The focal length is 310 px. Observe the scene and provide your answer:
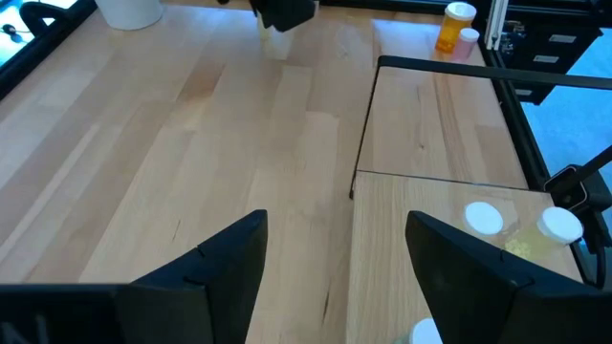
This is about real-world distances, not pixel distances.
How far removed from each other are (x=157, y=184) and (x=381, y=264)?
0.268 m

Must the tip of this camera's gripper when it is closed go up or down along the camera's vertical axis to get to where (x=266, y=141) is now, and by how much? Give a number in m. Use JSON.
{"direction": "up", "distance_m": 0.062}

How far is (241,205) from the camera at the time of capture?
1.150 ft

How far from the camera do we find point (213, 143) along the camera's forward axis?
1.320ft

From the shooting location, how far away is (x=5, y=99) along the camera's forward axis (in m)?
0.439

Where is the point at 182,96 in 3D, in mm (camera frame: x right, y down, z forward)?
(-186, -116, 453)

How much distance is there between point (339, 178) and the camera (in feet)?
1.233

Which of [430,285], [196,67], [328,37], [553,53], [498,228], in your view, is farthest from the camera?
[553,53]

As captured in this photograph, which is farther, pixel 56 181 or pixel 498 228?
pixel 56 181

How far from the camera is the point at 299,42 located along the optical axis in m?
0.540

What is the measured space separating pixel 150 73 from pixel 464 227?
486mm

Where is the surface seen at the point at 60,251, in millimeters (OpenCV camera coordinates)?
(-254, 79, 314)

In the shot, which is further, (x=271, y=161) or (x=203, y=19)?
(x=203, y=19)

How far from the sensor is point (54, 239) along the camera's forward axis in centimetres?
32.1

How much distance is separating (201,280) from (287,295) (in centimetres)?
25.3

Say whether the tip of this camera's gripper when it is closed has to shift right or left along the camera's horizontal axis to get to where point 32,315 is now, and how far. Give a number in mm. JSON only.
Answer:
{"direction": "left", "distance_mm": 41}

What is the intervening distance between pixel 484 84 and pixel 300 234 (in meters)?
0.389

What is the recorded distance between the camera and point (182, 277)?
6.2cm

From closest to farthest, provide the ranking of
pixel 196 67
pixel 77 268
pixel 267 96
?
pixel 77 268 → pixel 267 96 → pixel 196 67

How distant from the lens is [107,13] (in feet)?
1.751

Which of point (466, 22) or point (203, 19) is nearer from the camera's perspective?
point (466, 22)

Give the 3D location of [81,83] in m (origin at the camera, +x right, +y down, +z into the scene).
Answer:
(-0.344, -0.139, 0.464)

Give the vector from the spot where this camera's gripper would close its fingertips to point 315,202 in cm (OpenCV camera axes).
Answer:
(-0.3, 1.2, 24.6)

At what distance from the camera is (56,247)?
0.316m

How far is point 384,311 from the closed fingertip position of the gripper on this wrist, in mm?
170

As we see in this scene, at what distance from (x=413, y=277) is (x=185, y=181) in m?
0.270

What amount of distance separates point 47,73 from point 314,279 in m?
0.516
